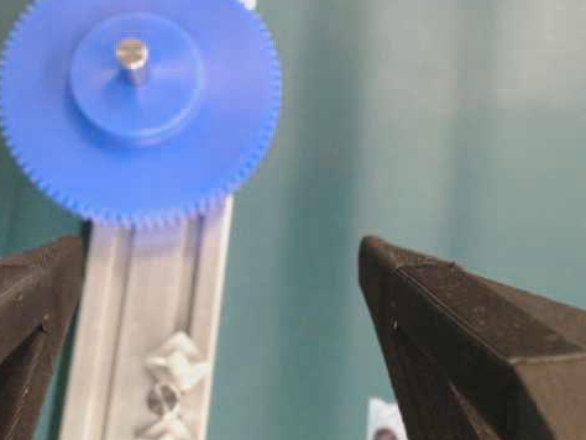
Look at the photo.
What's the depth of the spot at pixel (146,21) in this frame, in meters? 0.300 meters.
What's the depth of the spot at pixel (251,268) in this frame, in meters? 0.349 meters.
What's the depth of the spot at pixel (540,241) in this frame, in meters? 0.372 meters.
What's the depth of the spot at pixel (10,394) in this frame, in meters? 0.131 meters.
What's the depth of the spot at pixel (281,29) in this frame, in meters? 0.377 meters.
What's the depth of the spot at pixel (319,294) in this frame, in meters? 0.350 meters.
